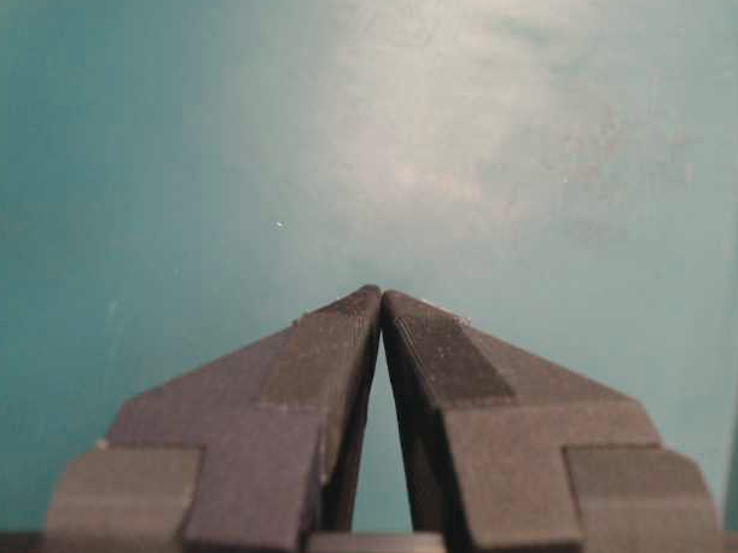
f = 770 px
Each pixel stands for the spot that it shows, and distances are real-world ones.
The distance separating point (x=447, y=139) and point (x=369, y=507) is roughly 11.3 centimetres.
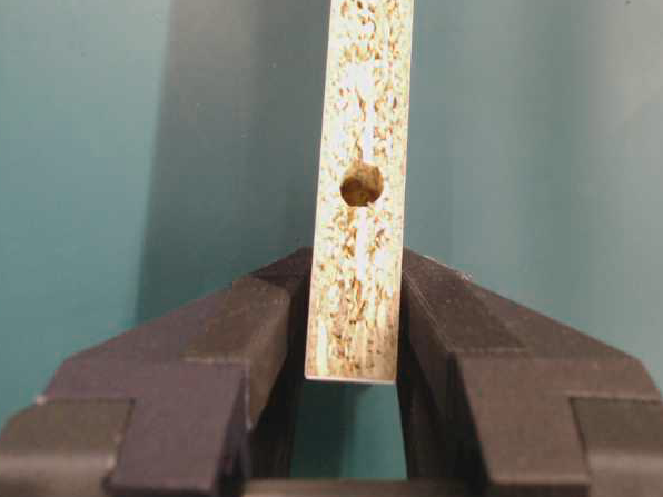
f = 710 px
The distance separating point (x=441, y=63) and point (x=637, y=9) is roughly 5.5 centimetres.
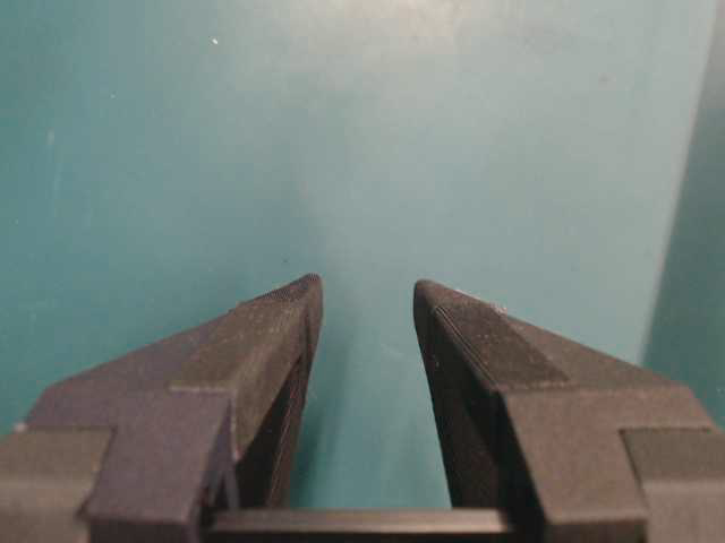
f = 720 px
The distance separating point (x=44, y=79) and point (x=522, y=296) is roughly 13.7 centimetres.
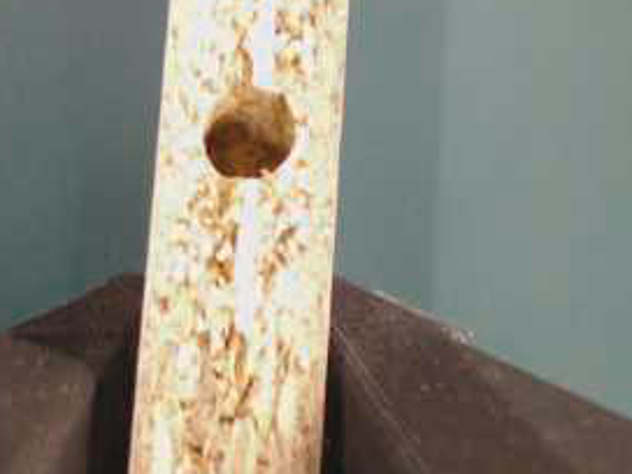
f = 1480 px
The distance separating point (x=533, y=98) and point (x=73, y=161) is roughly 5.4 centimetres.
